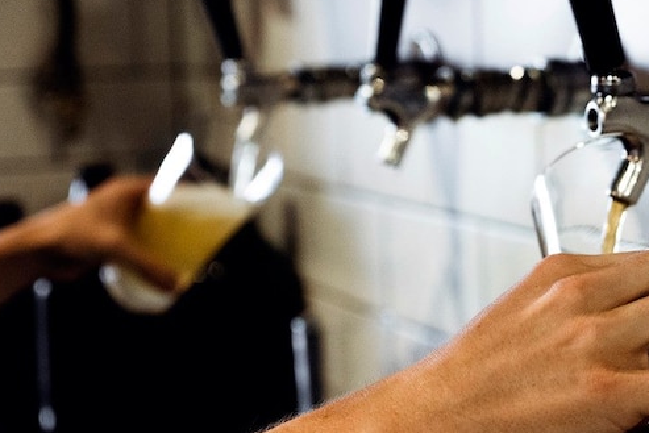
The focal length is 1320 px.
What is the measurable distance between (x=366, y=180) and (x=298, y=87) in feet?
0.72

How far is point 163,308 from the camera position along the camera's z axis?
1.28 metres

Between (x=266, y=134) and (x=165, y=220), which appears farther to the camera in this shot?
(x=266, y=134)

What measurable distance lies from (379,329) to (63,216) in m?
0.32

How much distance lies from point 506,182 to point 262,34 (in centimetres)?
55

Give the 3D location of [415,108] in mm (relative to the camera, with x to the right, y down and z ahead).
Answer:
(61, -73, 885)

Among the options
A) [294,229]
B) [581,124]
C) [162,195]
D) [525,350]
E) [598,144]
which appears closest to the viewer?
[525,350]

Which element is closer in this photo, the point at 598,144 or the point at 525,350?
the point at 525,350

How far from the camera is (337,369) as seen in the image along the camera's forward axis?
1395 millimetres

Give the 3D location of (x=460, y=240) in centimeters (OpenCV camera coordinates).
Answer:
(12, 2, 113)

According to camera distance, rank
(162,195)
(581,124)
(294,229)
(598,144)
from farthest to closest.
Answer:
(294,229) > (162,195) > (581,124) > (598,144)

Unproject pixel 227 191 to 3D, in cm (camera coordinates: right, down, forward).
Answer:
(-9, -2, 122)

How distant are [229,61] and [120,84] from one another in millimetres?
648

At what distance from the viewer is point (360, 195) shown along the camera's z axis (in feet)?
4.36

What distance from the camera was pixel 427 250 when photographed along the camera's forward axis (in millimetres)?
1195

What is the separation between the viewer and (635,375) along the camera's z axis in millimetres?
516

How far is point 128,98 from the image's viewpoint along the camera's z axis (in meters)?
1.75

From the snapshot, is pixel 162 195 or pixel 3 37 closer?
pixel 162 195

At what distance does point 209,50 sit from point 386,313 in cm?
55

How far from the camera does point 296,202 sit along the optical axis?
1.49 m

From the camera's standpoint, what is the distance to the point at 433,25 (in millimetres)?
1141

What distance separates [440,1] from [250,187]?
24 centimetres

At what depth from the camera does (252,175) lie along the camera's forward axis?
1.20m
